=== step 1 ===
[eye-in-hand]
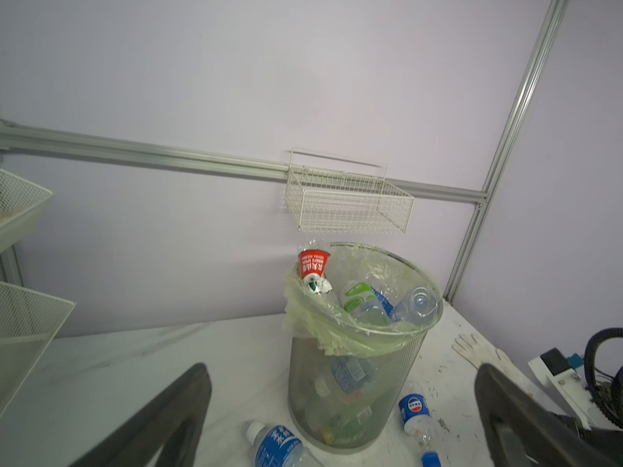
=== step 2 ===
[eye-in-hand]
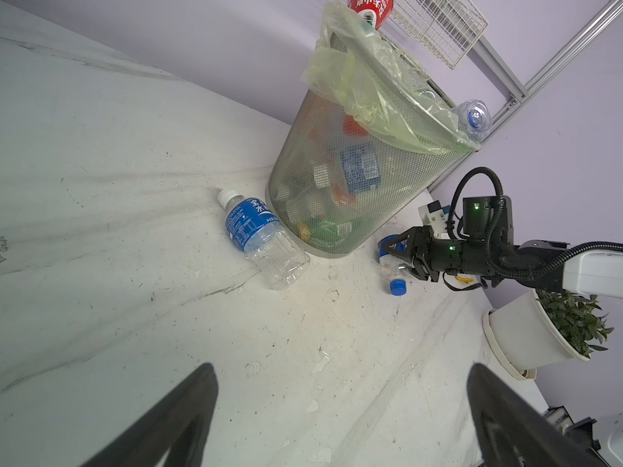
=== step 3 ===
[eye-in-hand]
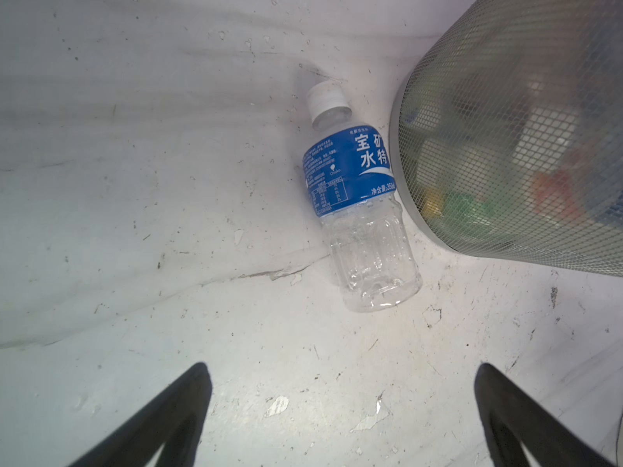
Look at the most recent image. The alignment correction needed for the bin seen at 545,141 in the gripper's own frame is 10.7 centimetres right and 6.5 centimetres up.
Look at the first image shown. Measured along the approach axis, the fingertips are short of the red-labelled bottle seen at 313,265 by 27.4 centimetres.
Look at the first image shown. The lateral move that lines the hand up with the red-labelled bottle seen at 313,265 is 4.3 centimetres left.
